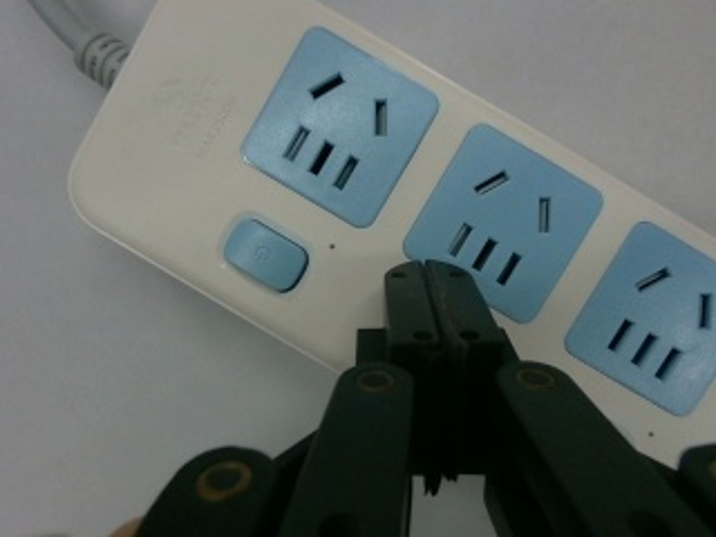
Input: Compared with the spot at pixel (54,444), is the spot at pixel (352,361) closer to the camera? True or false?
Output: True.
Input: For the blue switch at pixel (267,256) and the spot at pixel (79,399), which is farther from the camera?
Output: The spot at pixel (79,399).
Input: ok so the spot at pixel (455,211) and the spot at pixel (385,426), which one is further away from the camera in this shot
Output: The spot at pixel (455,211).
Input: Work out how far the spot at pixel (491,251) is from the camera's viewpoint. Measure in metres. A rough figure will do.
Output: 0.11 meters.
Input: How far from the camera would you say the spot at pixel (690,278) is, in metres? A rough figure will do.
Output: 0.11 meters.
